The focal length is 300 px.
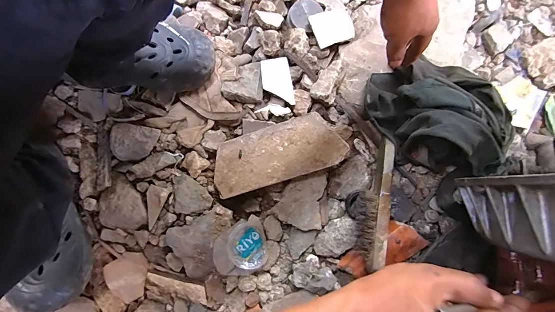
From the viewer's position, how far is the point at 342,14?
1.832 feet

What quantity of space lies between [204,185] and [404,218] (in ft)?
1.127

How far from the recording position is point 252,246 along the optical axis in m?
0.477

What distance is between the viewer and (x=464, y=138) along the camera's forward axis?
1.358 ft

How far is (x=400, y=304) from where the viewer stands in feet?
0.711

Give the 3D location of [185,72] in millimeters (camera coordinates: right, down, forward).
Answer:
(-155, -141, 500)

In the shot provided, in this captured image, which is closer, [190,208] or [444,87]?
[444,87]

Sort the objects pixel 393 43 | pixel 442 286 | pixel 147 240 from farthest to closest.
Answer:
pixel 147 240 > pixel 393 43 > pixel 442 286

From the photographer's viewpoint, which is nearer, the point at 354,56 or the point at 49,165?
the point at 49,165

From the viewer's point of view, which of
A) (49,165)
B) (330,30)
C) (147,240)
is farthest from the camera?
(330,30)

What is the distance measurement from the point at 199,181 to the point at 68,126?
0.828 feet

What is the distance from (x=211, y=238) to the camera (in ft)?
1.613

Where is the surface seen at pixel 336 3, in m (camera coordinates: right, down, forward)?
(0.117, -0.302, 0.587)

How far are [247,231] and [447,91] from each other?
0.373m

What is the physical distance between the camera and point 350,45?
55.5 centimetres

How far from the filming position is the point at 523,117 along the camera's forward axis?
0.542 metres

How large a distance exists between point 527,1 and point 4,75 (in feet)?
2.839

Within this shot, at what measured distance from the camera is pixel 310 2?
0.576m

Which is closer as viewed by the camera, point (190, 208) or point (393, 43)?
point (393, 43)

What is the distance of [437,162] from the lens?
49.9 cm

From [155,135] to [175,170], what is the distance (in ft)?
0.229

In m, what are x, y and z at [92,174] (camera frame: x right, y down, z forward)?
(-0.316, 0.031, 0.508)

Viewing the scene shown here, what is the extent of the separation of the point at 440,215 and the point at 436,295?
0.333 m
